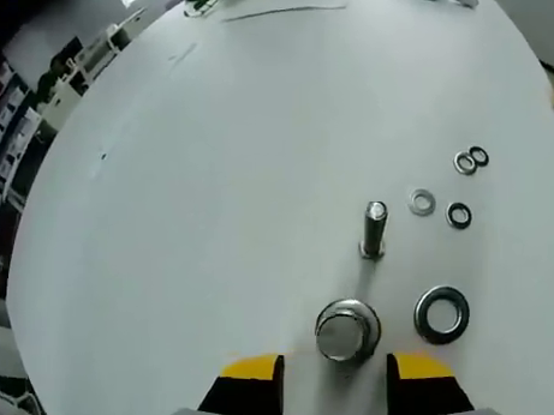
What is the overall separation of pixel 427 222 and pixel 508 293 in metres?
0.079

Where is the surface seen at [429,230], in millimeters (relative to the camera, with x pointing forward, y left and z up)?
(144, -99, -13)

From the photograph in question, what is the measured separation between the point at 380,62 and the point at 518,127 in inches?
6.19

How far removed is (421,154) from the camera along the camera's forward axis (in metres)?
0.168

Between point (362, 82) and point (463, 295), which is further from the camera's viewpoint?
point (362, 82)

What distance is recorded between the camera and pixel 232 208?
0.647 feet

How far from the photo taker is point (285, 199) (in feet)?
0.608

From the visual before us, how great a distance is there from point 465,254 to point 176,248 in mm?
219

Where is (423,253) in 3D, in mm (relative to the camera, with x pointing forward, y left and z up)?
(139, -92, -28)

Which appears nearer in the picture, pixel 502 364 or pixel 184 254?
pixel 502 364

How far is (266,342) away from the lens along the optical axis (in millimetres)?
148

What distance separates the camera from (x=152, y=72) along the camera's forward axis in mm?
400

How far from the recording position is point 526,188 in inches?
5.02

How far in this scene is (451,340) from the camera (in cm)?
11.1

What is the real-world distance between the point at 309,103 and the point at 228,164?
91 millimetres

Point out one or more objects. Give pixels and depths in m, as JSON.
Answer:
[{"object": "threaded stud", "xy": [373, 230], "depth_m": 0.109}]

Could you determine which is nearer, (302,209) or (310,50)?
(302,209)

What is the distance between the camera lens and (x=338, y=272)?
0.499 ft
